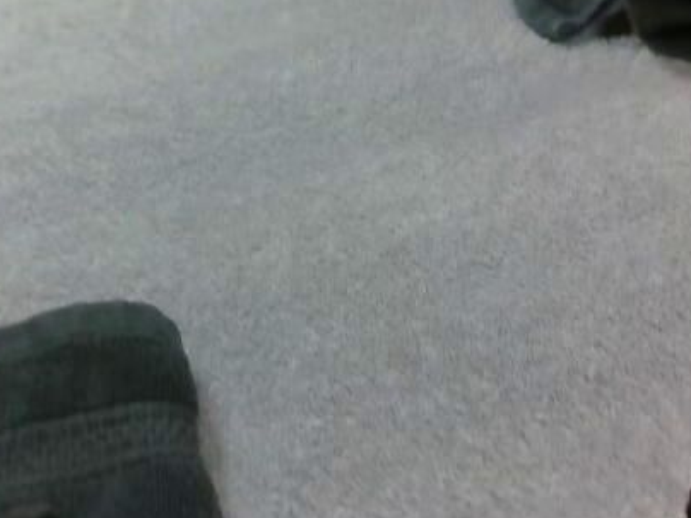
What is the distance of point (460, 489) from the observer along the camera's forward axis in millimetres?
363

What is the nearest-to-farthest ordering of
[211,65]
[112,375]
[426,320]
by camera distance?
[112,375] < [426,320] < [211,65]

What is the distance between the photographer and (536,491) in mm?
361

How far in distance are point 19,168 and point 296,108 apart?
13.7 centimetres

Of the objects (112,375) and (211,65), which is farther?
(211,65)

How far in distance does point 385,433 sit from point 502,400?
46 mm

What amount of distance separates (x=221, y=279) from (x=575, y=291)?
14.7cm

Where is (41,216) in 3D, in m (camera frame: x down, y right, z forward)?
(-0.019, -0.139, 0.477)

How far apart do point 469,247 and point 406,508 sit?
0.433 feet

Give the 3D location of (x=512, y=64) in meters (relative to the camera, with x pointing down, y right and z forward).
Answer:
(-0.099, 0.084, 0.537)

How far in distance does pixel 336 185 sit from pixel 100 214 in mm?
109

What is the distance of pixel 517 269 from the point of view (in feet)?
1.434

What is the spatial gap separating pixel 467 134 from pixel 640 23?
0.368ft

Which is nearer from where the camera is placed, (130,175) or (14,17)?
(130,175)

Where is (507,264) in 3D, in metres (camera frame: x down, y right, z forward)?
(0.002, 0.068, 0.440)

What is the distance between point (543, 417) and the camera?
383 millimetres

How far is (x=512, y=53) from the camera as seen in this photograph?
21.38 inches

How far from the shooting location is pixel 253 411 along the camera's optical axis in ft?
1.288

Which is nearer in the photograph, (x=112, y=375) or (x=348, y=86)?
(x=112, y=375)

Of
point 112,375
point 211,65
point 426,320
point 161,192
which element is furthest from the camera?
point 211,65

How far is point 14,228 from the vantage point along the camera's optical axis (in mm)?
472

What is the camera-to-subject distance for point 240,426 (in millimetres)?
388

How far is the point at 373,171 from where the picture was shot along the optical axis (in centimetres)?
48.6
